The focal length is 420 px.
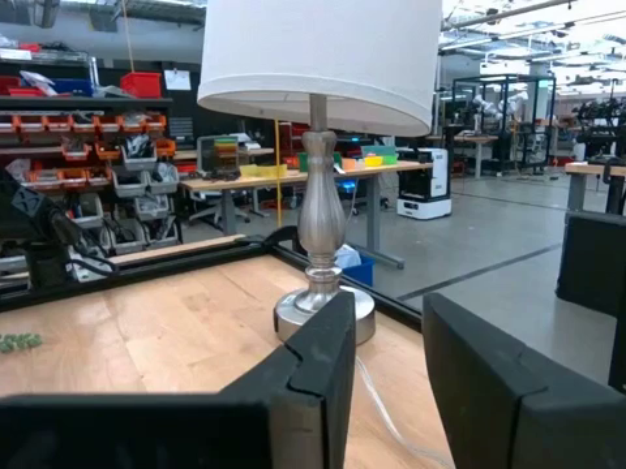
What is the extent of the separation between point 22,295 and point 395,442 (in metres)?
0.581

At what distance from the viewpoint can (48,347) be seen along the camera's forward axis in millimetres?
529

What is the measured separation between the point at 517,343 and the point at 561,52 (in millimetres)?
6358

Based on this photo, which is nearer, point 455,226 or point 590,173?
point 590,173

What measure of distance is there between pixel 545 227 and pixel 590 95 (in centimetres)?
257.7

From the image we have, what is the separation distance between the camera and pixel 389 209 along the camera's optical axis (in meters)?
4.733

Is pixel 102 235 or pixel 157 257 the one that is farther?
pixel 102 235

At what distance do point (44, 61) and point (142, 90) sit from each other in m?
2.039

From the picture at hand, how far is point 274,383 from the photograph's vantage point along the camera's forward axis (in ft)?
0.203

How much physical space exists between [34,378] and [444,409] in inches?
20.15

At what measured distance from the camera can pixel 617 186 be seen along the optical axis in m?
2.415

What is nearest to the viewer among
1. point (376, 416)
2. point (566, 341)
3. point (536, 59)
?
point (376, 416)

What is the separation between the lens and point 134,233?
221.7 cm

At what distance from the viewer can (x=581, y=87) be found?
17.051 feet

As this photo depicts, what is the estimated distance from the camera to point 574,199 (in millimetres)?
2344

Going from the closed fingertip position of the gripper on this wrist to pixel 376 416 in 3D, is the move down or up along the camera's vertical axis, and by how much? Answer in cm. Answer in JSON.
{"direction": "down", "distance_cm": 14.5}

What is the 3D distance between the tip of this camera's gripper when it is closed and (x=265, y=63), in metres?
0.317

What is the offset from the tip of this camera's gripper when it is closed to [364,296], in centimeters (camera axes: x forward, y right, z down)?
(43.1, 4.8, 6.1)

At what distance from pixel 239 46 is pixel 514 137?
229.18 inches

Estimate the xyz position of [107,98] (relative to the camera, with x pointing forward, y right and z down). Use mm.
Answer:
(2053, -960, -640)

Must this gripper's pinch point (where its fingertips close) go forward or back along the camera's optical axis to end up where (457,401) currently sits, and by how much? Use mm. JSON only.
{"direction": "back", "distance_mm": 32}

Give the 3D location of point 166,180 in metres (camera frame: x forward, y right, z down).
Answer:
(2.172, -0.729, -0.270)

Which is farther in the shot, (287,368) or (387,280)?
(387,280)

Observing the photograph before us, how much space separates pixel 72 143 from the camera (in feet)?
6.636

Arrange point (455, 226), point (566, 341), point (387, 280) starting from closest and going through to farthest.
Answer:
point (566, 341) < point (387, 280) < point (455, 226)

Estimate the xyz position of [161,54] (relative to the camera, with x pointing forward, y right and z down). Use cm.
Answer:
(473.6, -165.0, -197.5)

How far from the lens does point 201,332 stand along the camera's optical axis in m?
0.544
